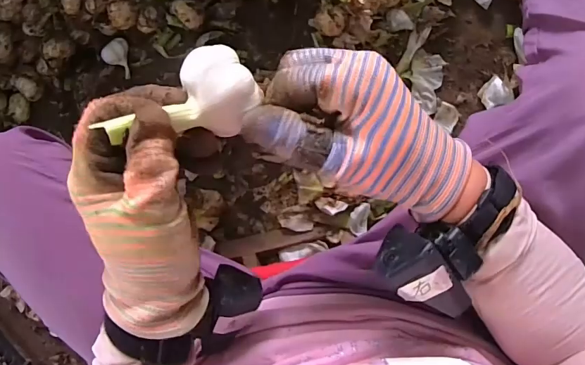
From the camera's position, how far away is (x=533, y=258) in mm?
241

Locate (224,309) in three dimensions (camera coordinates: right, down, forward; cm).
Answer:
(-4.4, 8.1, 26.5)

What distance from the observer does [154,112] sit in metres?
0.202

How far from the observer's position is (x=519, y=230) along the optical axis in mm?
233

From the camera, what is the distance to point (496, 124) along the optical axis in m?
0.323

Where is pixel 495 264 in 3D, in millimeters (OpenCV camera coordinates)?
(119, 52, 235)

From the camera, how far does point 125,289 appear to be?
22.1 cm

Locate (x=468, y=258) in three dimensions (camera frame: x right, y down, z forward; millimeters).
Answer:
(98, 45, 228)

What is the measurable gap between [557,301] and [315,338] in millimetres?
165

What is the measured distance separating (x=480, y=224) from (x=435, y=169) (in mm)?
44

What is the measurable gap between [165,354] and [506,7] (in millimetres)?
624

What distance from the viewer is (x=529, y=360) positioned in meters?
0.272

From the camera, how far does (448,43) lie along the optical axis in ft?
1.860

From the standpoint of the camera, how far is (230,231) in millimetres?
642

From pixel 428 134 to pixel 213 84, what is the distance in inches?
4.56

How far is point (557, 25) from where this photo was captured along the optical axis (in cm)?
33.1
